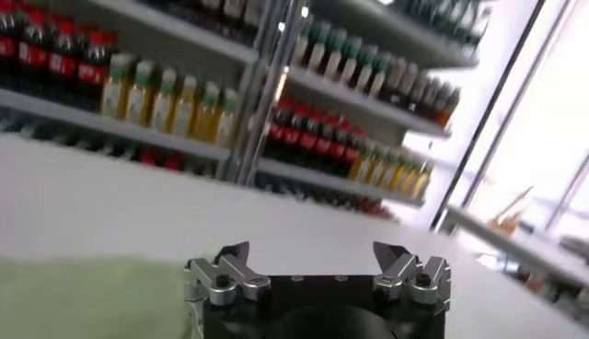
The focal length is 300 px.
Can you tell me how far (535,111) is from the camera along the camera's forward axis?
2.433m

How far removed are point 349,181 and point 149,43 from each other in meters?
0.998

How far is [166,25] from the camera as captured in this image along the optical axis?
3.044 ft

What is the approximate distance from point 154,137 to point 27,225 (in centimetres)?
75.8

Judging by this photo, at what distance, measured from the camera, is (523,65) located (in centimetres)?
222.1

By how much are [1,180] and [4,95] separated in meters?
0.716

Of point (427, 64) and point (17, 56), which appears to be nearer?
point (17, 56)

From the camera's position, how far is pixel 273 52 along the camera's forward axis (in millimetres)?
964

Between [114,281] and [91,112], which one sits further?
[91,112]

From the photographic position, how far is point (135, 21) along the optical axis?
1.163 metres

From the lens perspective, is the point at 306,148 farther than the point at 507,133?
No

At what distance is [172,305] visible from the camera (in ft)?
0.894

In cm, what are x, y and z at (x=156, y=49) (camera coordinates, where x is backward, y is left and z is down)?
(-122.6, 56.0, -50.7)

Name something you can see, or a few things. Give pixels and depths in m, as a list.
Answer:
- table (139,204): 0.409 m

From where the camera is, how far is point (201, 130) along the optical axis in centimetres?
107.0

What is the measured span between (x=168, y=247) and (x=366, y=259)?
1.030 feet

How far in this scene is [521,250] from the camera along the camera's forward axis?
3.376ft

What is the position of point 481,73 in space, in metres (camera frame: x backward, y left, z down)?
(-2.087, -1.298, -0.698)
